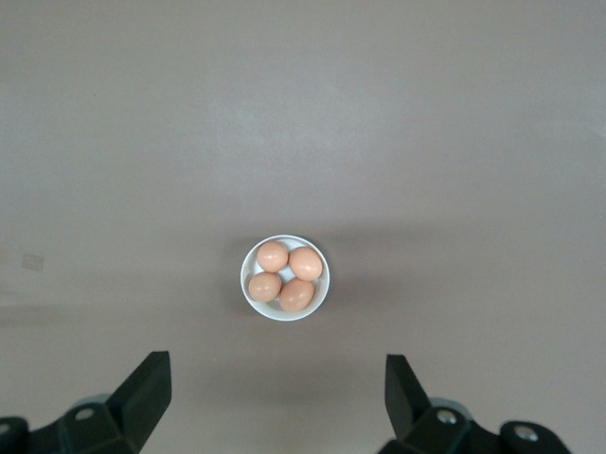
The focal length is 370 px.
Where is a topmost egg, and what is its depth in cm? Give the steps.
Pixel: (272, 254)
Edge pixels: (257, 256), (288, 256)
Size in the image = 288 - 257 = 31 px
Actual size ~ 4.2 cm
Distance from the camera = focal length * actual size / size in the image = 370 * 4.2 / 31 = 50.1 cm
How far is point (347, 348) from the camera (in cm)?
55.7
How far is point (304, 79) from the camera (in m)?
0.499
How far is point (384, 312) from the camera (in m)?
0.548
